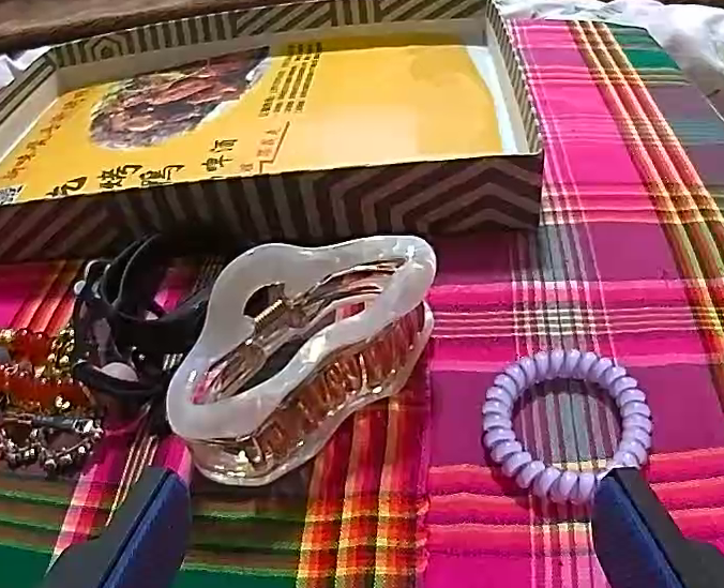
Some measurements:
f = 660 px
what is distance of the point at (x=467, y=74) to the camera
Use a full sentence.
The camera's distance to the point at (x=467, y=74) comes out to 0.374 m.

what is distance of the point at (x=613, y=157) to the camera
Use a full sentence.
The camera's distance to the point at (x=613, y=157) comes out to 0.297 m.

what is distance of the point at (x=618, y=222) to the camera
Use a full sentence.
The camera's distance to the point at (x=618, y=222) comes out to 0.257 m.

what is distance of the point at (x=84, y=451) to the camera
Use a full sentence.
The camera's distance to the point at (x=84, y=451) comes out to 0.195 m.

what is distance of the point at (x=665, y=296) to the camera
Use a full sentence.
The camera's distance to the point at (x=665, y=296) comes out to 0.223 m.

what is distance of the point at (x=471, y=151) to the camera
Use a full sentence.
The camera's distance to the point at (x=471, y=151) comes out to 0.305 m.

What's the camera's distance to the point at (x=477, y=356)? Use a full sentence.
The point at (x=477, y=356) is at a depth of 0.213 m.

